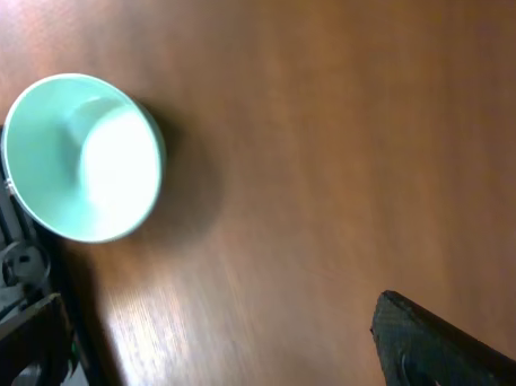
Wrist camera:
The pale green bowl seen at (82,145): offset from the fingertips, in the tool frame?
Go 11.9 centimetres to the left, 3.3 centimetres down and 21.8 centimetres forward.

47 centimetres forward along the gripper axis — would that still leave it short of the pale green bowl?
no

